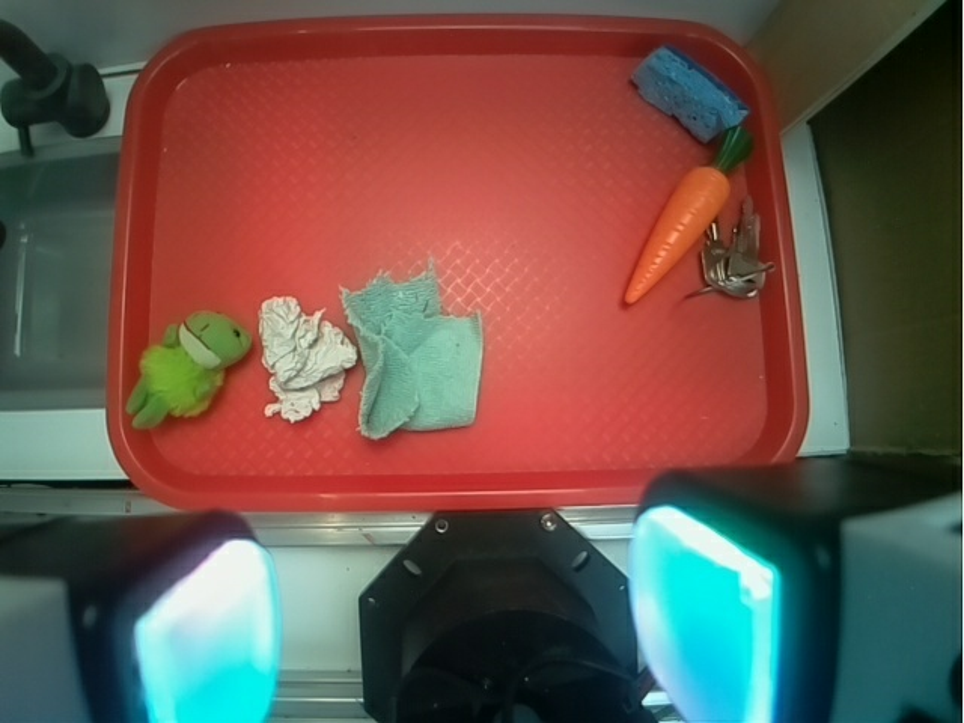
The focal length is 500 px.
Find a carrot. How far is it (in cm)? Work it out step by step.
Position in the image: (678, 234)
Edges: (625, 292), (748, 134)
Apparent size = sqrt((748 - 625)**2 + (292 - 134)**2) = 200 px
True size ~ 12.4 cm
Depth = focal length * true size / apparent size = 500 * 12.4 / 200 = 31.0 cm
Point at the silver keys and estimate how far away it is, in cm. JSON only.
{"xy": [734, 262], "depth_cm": 29.8}
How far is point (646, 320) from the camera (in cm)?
30.4
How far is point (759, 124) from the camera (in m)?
0.30
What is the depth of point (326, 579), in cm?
28.8
